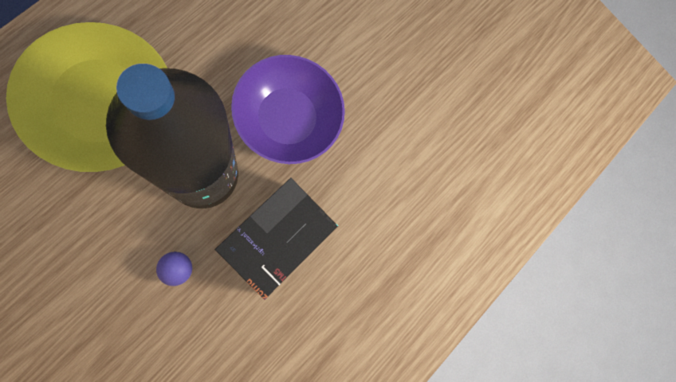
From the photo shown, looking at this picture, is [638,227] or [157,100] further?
[638,227]

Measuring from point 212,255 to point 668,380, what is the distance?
69.08 inches

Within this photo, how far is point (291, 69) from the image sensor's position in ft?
1.947

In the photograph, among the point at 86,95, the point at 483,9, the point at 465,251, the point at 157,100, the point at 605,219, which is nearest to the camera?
the point at 157,100

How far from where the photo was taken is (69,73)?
561 millimetres

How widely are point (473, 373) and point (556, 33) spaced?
3.749 feet

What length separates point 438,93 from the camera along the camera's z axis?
2.125 feet

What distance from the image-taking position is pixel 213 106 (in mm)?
343

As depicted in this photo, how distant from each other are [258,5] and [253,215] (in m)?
0.296

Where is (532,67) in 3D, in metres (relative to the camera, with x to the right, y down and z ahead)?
(0.286, -0.183, 0.680)

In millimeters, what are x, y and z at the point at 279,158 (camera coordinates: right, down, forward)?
(-72, -40, 568)

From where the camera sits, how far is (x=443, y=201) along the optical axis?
628 mm

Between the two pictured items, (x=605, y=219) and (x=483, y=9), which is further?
(x=605, y=219)

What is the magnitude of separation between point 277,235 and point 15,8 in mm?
626

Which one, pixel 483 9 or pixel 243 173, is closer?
pixel 243 173

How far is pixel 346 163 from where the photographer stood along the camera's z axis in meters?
0.611

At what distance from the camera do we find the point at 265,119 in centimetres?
59.6

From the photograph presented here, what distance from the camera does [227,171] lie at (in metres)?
0.445

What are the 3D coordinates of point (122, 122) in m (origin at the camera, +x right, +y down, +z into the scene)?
(-0.145, -0.046, 0.310)

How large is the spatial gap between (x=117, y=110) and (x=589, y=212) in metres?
1.677

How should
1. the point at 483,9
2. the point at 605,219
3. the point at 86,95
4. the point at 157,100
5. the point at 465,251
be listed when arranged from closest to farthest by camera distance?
the point at 157,100, the point at 86,95, the point at 465,251, the point at 483,9, the point at 605,219

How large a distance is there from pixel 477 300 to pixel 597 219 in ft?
4.088

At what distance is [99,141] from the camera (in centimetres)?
55.7
